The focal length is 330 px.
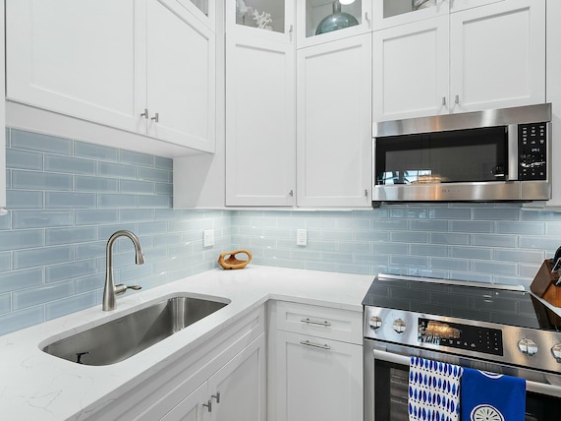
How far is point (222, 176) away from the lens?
1833 mm

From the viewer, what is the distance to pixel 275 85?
1.90 metres

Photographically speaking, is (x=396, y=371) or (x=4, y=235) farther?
(x=396, y=371)

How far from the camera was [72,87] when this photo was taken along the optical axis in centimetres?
103

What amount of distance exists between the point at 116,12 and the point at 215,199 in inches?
38.1

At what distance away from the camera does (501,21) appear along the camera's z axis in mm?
1522

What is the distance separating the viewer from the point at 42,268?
126 centimetres

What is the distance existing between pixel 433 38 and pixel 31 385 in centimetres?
207

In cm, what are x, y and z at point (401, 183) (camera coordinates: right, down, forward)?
(60, -14, 166)

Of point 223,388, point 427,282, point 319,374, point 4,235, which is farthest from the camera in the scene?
point 427,282

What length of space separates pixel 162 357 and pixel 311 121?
4.60 ft

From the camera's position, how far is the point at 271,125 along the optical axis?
74.5 inches

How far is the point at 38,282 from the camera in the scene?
1.24 metres

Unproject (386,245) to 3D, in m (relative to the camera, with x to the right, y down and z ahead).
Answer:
(0.66, 0.22, 2.06)

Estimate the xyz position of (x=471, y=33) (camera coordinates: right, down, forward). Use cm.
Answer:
(89, -83, 157)

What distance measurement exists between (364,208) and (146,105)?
119 cm

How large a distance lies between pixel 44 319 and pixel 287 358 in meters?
1.11

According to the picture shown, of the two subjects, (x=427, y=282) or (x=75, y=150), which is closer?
(x=75, y=150)

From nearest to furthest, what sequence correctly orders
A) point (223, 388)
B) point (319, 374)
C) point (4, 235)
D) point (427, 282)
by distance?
point (4, 235)
point (223, 388)
point (319, 374)
point (427, 282)

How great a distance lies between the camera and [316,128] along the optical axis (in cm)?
185

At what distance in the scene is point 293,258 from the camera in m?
2.30

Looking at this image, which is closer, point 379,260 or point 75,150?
point 75,150

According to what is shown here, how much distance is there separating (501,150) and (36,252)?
2.00 metres
